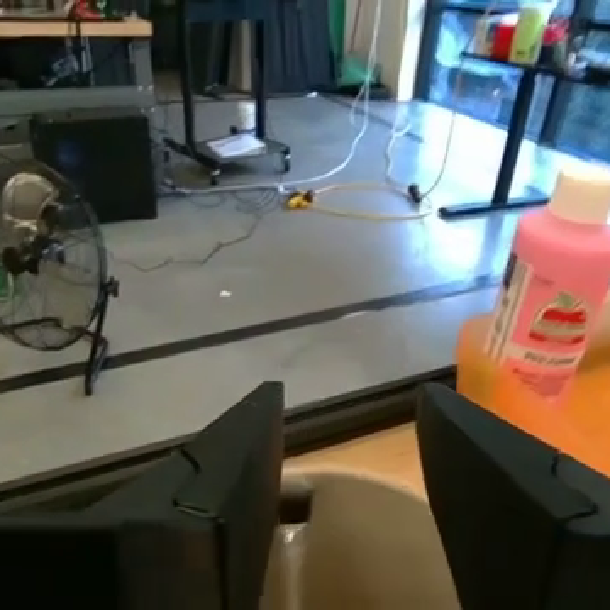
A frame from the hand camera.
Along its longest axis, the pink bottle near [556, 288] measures 10.7 cm.
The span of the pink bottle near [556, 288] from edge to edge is 4.8 cm.
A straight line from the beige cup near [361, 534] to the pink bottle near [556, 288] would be 17.3 cm long.
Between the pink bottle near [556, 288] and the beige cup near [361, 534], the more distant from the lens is the pink bottle.
